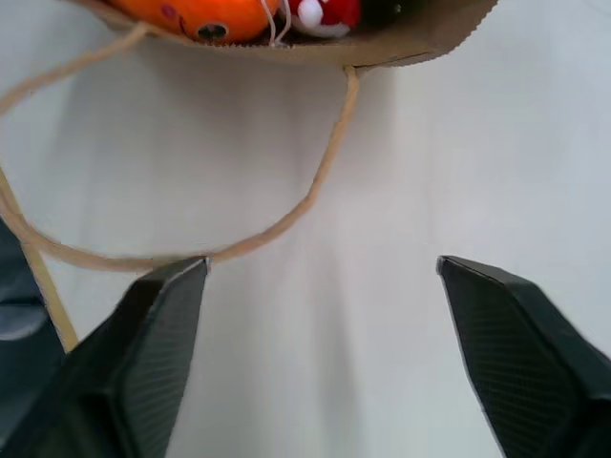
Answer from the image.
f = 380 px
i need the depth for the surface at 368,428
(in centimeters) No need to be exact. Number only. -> 17
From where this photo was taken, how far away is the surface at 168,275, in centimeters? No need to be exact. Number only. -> 8
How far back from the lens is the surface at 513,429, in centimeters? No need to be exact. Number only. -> 7
